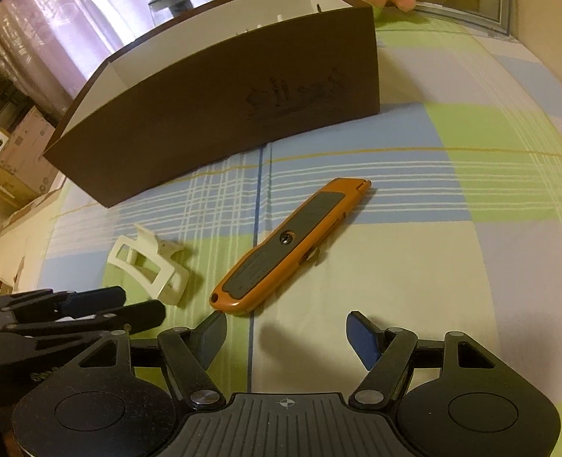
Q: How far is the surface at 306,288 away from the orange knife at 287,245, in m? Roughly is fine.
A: 0.03
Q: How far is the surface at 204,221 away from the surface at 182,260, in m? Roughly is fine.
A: 0.04
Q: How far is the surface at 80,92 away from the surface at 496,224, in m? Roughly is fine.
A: 0.49
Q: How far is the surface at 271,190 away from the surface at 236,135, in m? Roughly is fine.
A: 0.07
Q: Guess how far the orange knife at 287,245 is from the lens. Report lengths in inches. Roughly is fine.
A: 8
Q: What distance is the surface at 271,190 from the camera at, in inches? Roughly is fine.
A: 10
